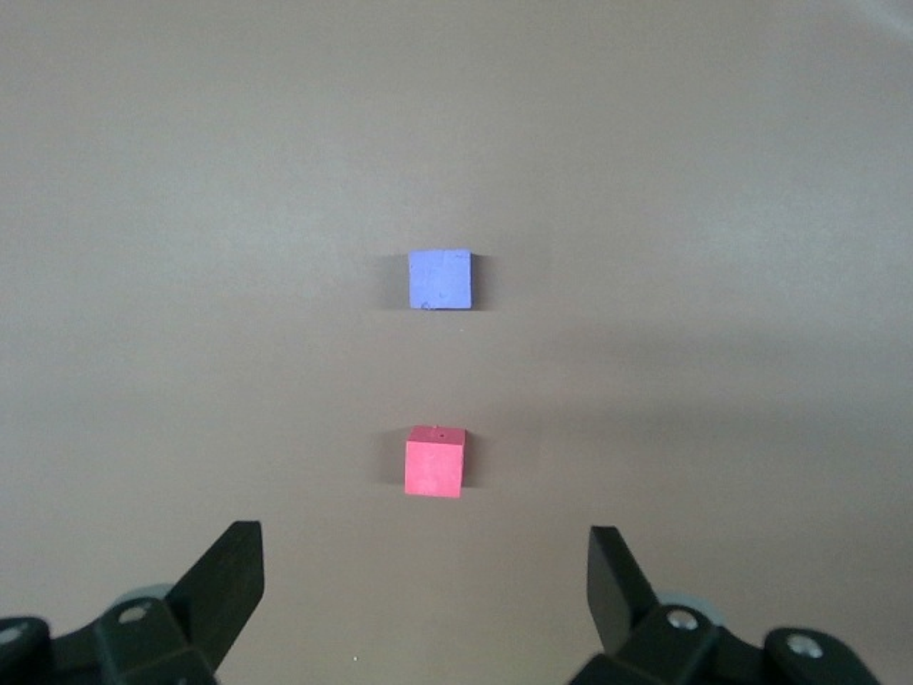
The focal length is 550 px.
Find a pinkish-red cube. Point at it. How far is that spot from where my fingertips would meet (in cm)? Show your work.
Where the fingertips would meet: at (426, 557), depth ≈ 16.4 cm
Pinkish-red cube: at (432, 461), depth ≈ 58.7 cm
Ahead = object depth - fingertip depth = 58.7 - 16.4 = 42.3 cm
Right of the fingertips ≈ -1.9 cm
Down from the fingertips ≈ 5.8 cm
Distance = √(ahead² + right² + down²) = √(42.3² + (-1.9)² + 5.8²) = 42.7 cm
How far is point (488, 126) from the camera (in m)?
0.59
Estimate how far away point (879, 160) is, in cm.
58.1
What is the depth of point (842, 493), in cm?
63.0
